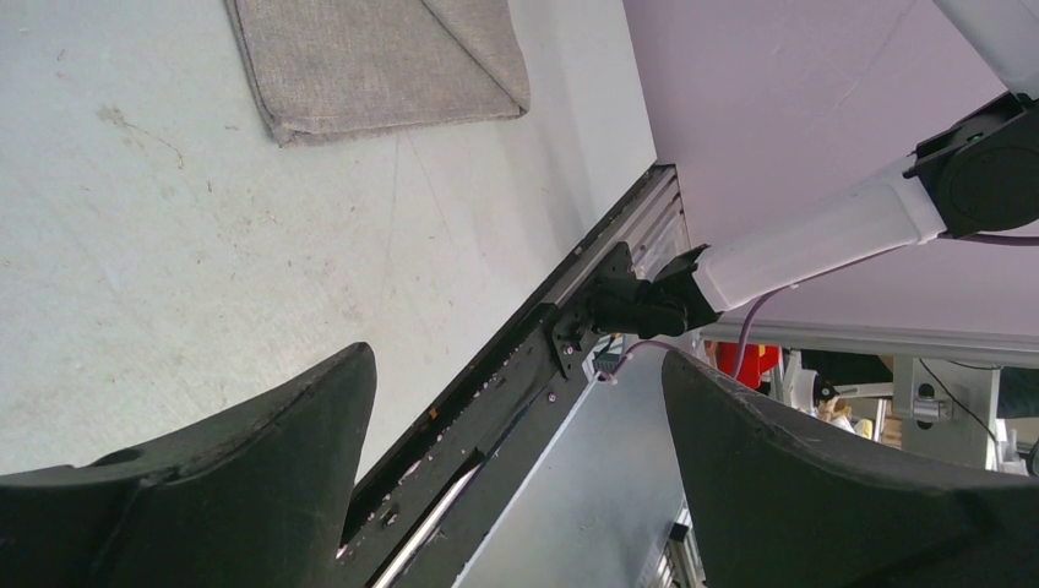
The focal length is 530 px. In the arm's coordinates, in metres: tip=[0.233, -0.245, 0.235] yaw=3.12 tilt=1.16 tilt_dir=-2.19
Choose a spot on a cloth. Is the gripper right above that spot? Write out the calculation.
Cloth: at (362, 66)
Going straight down, the gripper lands at: (192, 325)
Gap right in the image ≈ 0.109 m
Gap up in the image ≈ 0.176 m
Image right, in the arm's axes = (cos(yaw), sin(yaw)) = (cos(3.12), sin(3.12)) = (-1.000, 0.022)
Image up, in the arm's axes = (-sin(yaw), cos(yaw)) = (-0.022, -1.000)
Move = gap right × image right + gap up × image up = 0.109 × (-1.000, 0.022) + 0.176 × (-0.022, -1.000) = (-0.113, -0.174) m
New position = tip + move = (0.233, -0.245) + (-0.113, -0.174) = (0.120, -0.419) m
Length of the move = √((-0.113)² + (-0.174)²) = 0.207 m
Lined up (within 0.02 m)? 0.207 ≥ 0.02, so no
